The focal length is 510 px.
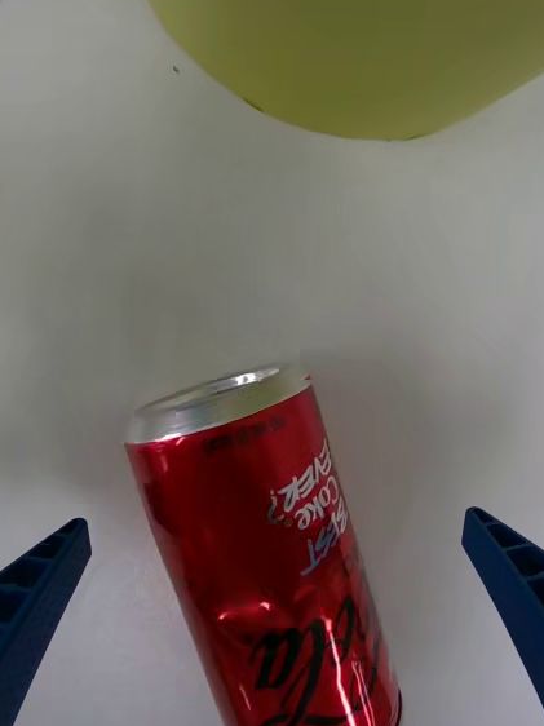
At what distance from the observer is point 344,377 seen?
0.563 feet

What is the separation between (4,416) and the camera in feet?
0.511

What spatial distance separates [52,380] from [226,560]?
8.1 cm

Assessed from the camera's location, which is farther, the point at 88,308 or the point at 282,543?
the point at 88,308

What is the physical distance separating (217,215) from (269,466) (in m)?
0.087

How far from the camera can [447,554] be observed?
181mm

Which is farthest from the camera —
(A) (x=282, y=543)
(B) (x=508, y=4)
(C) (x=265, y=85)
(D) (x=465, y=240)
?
(D) (x=465, y=240)

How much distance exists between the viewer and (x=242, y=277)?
0.165 metres

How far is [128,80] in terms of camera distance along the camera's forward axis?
0.157 metres

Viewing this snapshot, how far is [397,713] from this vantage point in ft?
0.445

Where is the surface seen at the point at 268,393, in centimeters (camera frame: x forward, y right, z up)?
(11.8, -0.1, -0.7)

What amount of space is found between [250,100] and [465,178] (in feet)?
0.254

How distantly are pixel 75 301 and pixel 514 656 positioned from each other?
0.670ft

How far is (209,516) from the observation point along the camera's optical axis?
116mm

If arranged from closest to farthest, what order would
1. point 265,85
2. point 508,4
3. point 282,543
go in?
point 508,4 < point 282,543 < point 265,85

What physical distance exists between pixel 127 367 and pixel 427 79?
115 millimetres

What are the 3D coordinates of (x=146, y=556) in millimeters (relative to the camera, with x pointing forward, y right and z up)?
(164, -41, -64)

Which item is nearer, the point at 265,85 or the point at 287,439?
the point at 287,439

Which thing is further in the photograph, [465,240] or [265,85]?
[465,240]

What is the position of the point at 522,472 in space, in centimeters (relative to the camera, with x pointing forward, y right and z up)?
(18.4, 9.3, -4.0)

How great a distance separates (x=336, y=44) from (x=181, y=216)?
0.226 feet

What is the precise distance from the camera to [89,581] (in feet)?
0.531

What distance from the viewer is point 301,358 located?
0.169m
